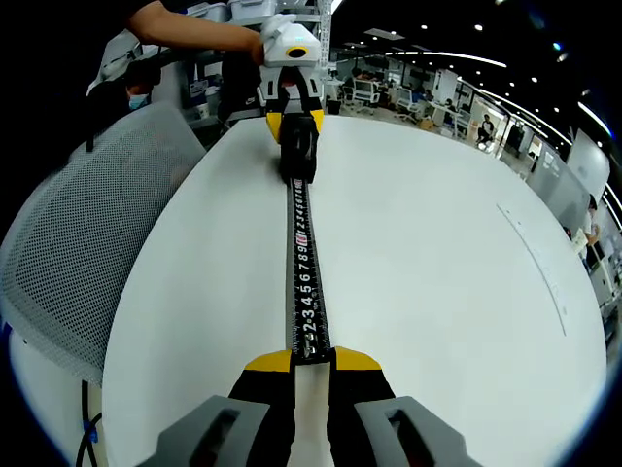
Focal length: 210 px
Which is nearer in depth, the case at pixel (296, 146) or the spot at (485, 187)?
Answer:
The case at pixel (296, 146)
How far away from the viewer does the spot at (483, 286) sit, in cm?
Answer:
16.4 centimeters
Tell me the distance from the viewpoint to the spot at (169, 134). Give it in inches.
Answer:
10.1 inches
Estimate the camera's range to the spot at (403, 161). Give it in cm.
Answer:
33.5 centimeters
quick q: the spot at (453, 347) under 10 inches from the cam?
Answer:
Yes
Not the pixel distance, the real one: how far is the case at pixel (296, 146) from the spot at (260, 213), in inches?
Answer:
3.7 inches
